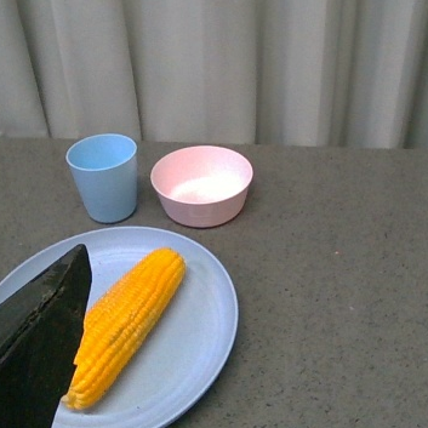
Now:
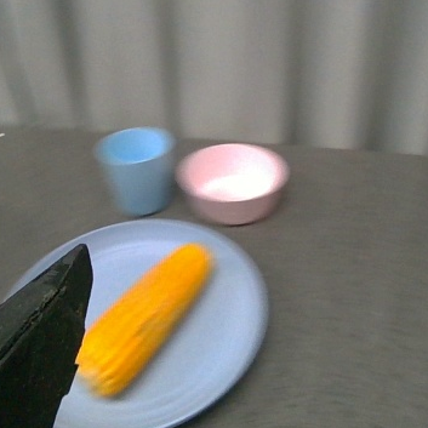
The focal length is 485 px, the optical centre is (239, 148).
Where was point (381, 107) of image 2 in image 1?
[347, 103]
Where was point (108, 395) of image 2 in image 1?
[81, 409]
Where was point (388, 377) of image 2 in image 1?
[363, 370]
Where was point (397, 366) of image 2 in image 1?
[371, 359]
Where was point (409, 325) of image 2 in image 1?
[382, 317]
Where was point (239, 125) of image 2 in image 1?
[207, 127]
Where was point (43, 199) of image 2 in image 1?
[8, 211]
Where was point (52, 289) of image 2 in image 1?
on the gripper
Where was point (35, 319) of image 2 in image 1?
on the gripper
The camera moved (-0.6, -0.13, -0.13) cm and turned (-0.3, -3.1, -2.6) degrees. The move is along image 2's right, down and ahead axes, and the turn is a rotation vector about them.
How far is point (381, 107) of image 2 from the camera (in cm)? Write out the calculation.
Same point in image 1: (347, 103)
Lens distortion: small
Corrected for the turn = (347, 103) rotated by (0.3, 3.1, 2.6) degrees = (377, 105)
Disparity in x = 377 - 381 = -4 px, too small to triangulate
Depth by eye ≈ 68.4 cm
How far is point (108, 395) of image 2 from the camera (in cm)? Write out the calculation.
Same point in image 1: (81, 409)
Lens distortion: small
Corrected for the turn = (81, 409) rotated by (0.3, 3.1, 2.6) degrees = (99, 395)
Disparity in x = 99 - 108 = -9 px, too small to triangulate
Depth by eye ≈ 35.7 cm
